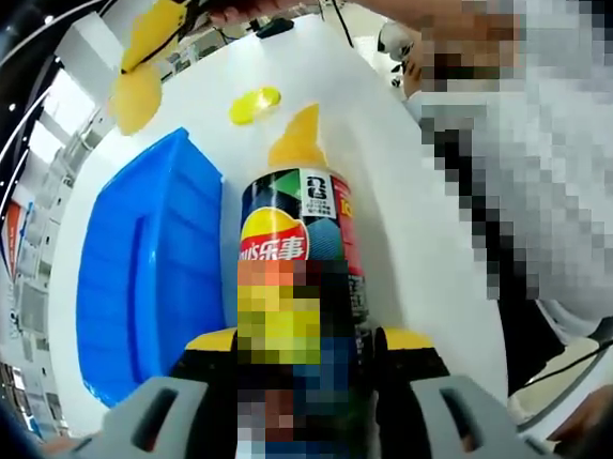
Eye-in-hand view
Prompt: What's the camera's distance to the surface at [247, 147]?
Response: 228 millimeters from the camera.

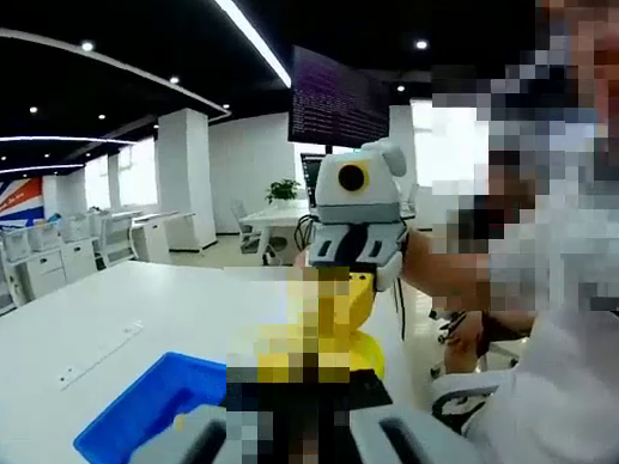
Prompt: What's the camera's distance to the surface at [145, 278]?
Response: 804 millimeters from the camera.

